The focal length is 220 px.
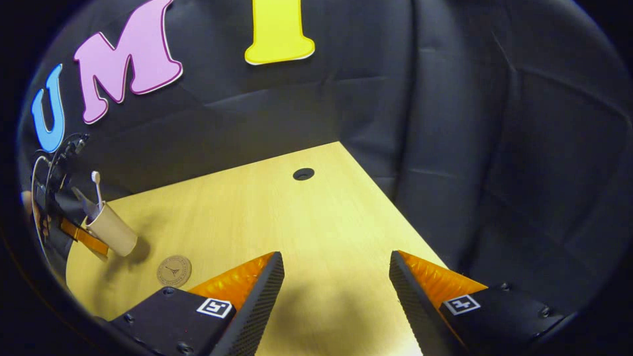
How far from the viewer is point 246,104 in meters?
0.49

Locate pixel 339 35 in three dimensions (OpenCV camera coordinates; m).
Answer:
(0.048, -0.388, 0.403)

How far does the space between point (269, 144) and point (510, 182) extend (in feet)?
2.22

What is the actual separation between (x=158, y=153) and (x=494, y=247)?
1.06m

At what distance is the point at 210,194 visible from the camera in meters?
0.50

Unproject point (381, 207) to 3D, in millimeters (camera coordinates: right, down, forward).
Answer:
(115, 61, 367)

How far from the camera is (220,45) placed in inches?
14.23

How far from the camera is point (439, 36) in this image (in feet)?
1.17

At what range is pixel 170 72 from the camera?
35.3cm

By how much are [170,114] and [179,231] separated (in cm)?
32.3

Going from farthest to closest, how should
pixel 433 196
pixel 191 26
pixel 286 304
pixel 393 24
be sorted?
1. pixel 433 196
2. pixel 393 24
3. pixel 191 26
4. pixel 286 304

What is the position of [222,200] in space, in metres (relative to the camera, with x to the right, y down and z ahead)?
(-0.222, 0.062, 0.468)

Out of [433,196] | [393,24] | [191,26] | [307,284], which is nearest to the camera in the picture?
[307,284]

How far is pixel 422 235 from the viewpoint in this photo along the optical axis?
69.0 cm

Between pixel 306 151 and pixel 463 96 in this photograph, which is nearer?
pixel 463 96

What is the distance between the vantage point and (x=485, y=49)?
0.30m

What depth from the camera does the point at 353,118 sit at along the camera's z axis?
586 millimetres

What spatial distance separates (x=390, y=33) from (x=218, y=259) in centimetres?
68.2

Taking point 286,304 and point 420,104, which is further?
point 420,104

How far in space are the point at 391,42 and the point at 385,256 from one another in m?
0.55

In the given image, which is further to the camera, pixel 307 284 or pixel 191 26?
pixel 191 26

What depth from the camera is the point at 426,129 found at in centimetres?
51.2

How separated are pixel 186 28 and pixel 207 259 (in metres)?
0.55
